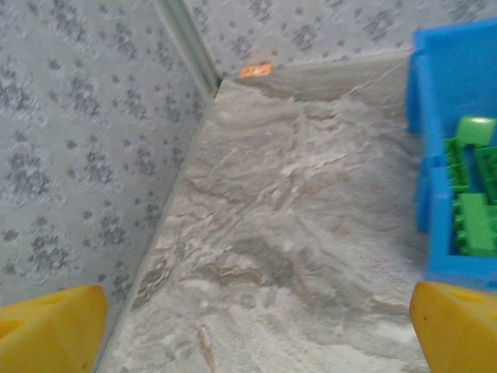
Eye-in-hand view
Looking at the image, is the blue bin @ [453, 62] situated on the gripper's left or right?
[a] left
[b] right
b
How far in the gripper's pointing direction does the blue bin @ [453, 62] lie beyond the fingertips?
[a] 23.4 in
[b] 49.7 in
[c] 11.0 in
c
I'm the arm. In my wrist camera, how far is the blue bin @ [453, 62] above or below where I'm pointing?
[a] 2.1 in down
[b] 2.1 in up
b
